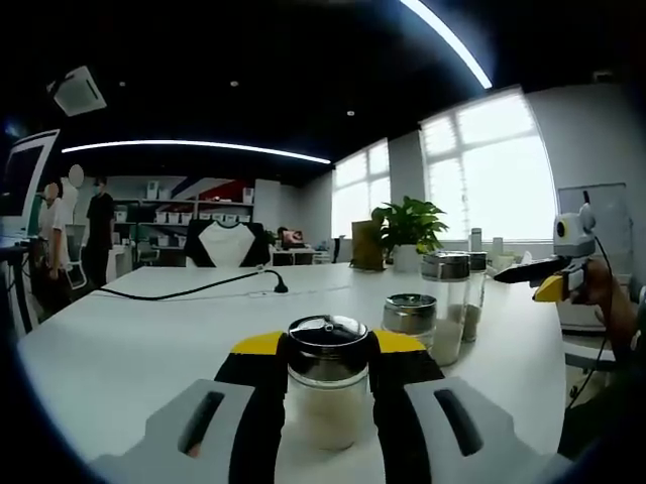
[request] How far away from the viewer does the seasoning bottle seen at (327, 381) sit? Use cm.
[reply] 9
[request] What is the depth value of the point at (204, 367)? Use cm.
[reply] 16
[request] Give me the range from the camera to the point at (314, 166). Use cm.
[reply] 502
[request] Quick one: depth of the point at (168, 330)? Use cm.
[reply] 22
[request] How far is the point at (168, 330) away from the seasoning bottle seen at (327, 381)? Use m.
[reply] 0.28
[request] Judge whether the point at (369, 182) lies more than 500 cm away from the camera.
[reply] no
